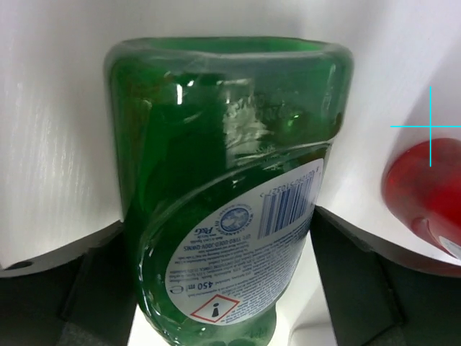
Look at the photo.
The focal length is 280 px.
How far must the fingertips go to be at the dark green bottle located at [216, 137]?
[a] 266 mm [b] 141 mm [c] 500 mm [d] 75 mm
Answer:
d
